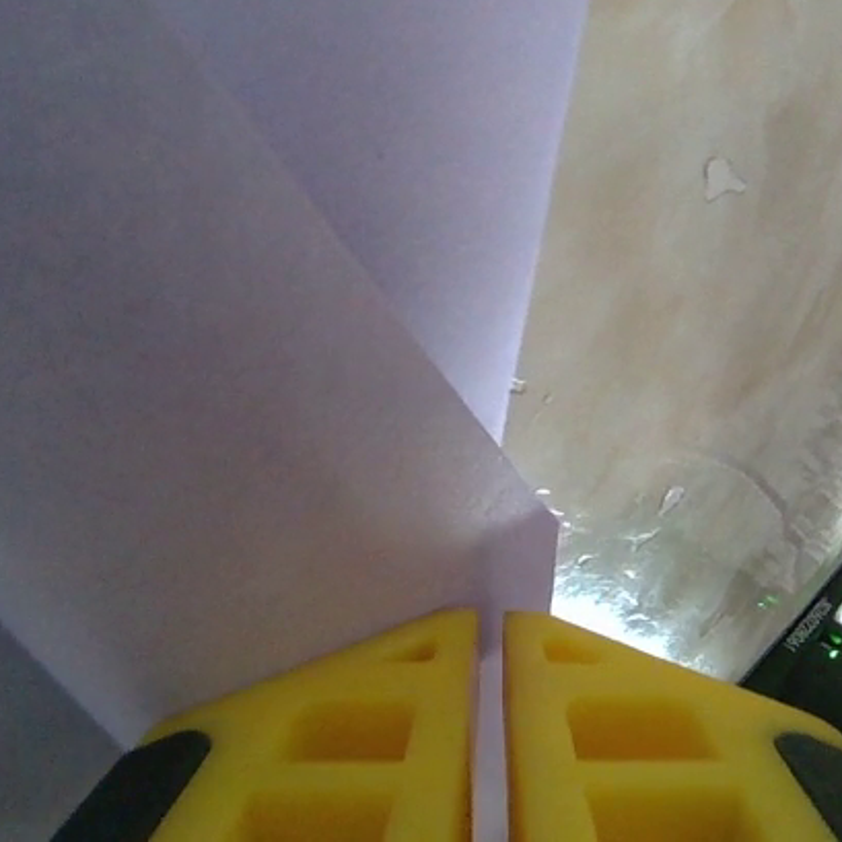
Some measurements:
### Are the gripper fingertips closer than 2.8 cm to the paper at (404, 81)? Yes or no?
no

